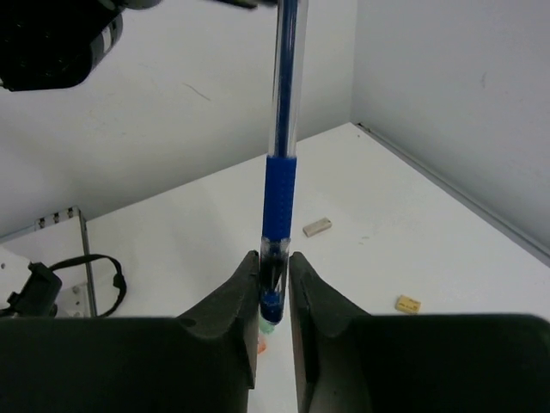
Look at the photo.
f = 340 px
Prompt: Guess how far the point at (x=469, y=117) is from the lens. [centimeters]
Response: 66.9 centimetres

Prompt: What distance is the point at (x=228, y=22) from the camera at (centimeters)?
Response: 71.5 centimetres

Prompt: What's the camera's distance to the point at (x=223, y=26) (centimeters)?
Response: 71.5 centimetres

Prompt: Checking: how far is the point at (x=326, y=29) from my camera right now (centimeters)?
Response: 83.4 centimetres

Prompt: Which has the larger depth value, the point at (x=145, y=258) or the point at (x=19, y=288)?
Response: the point at (x=145, y=258)

Prompt: Depth reading at the point at (x=160, y=65) (centimeters)?
Response: 70.2 centimetres

Prompt: Using depth, how far is the point at (x=223, y=26) from the point at (x=469, y=117) (centimeters)?
Response: 54.3 centimetres

